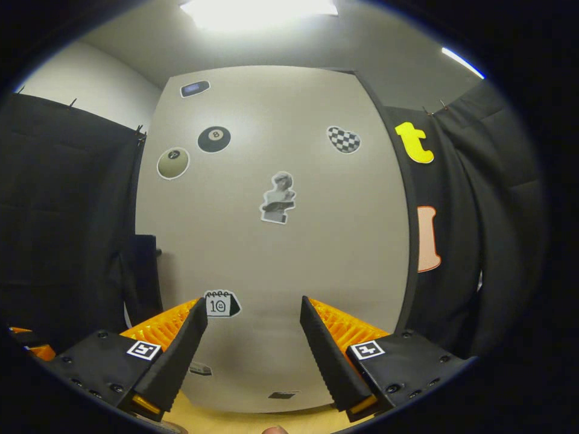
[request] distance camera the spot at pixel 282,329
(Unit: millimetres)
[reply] approx. 186 millimetres
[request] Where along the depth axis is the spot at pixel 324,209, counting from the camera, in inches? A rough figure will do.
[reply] approx. 8 inches
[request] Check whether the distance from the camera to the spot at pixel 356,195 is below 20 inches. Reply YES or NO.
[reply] YES
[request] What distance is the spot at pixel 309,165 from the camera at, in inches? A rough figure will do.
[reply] approx. 8 inches
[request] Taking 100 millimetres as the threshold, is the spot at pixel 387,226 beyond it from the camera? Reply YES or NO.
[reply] YES
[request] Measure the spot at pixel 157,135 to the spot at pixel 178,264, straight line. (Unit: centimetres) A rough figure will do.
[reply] approx. 19 centimetres
